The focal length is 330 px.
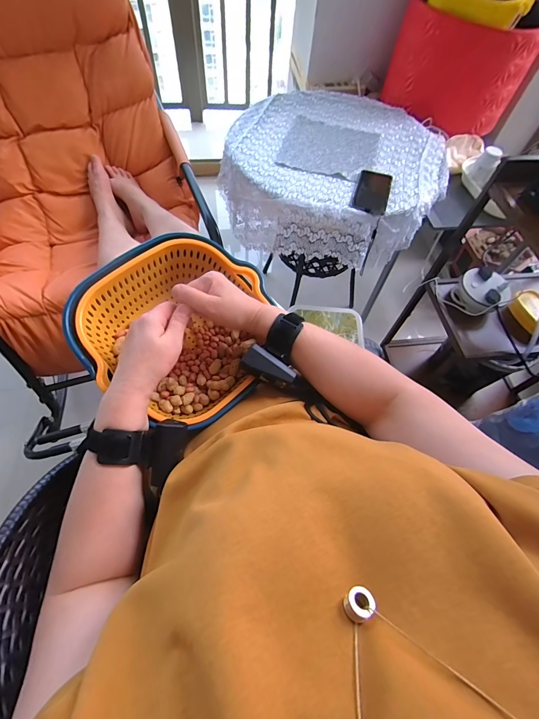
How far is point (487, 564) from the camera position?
17.9cm

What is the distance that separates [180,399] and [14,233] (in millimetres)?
839

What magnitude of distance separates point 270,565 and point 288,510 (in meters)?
0.035

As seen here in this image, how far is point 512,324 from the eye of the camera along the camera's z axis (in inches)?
37.33

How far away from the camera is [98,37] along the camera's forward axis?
35.67 inches

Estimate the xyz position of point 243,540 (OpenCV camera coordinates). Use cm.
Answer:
(-1.6, 11.2, 20.2)

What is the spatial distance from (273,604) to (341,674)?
0.139ft

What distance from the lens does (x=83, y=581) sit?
30.4cm

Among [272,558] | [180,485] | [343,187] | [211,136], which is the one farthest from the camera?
[211,136]

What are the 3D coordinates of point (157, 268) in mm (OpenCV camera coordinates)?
(-167, -136, 490)

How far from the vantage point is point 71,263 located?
0.880 metres

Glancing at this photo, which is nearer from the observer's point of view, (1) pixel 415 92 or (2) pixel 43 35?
(2) pixel 43 35

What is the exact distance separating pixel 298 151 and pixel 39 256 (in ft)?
2.462

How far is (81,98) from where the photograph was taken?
0.935 metres

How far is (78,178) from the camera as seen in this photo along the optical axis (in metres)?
0.950

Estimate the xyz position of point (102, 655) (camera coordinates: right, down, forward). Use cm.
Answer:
(-9.7, 17.2, 19.0)

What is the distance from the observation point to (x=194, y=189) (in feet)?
2.818

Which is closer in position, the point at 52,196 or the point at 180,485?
the point at 180,485

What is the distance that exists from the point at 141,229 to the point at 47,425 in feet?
2.002

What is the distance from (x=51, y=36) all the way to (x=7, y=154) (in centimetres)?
32.5

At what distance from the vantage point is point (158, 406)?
0.446 m

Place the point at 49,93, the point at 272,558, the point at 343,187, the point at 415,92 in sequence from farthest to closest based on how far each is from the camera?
the point at 415,92 → the point at 49,93 → the point at 343,187 → the point at 272,558

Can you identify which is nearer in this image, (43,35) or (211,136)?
(43,35)
